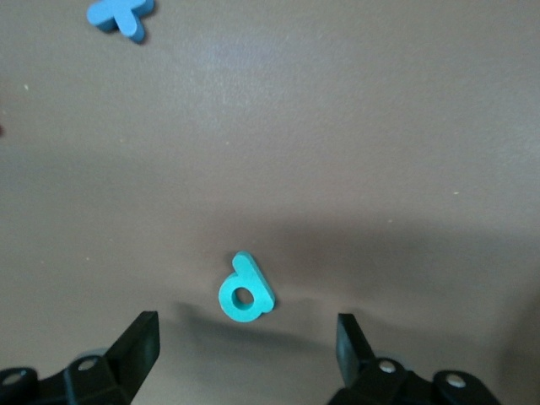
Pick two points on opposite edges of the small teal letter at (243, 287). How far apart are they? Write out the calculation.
Actual size ≈ 2.5 cm
Opposite edges: (220, 301), (263, 276)
Size in the image = √((263 − 220)² + (301 − 276)²) = 50 px
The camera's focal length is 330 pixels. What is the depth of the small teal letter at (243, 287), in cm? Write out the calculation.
Distance = focal length × actual size / size in the image = 330 × 2.5 / 50 = 16.5 cm
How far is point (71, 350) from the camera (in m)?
0.180
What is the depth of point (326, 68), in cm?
14.9
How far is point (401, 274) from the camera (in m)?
0.157
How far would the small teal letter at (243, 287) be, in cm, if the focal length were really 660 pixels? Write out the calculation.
Distance = focal length × actual size / size in the image = 660 × 2.5 / 50 = 33.0 cm
